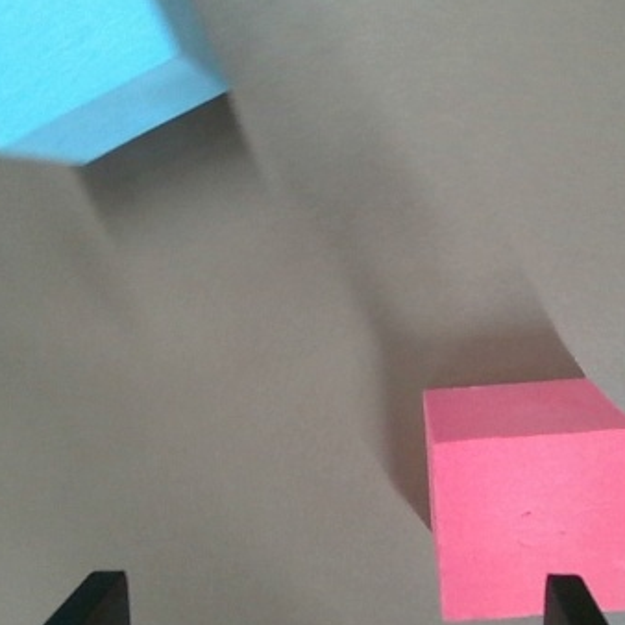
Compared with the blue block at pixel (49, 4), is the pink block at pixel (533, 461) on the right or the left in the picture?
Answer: right
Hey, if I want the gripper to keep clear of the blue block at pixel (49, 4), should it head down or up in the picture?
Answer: down
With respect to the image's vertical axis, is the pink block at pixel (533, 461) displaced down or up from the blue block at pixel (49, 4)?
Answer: down
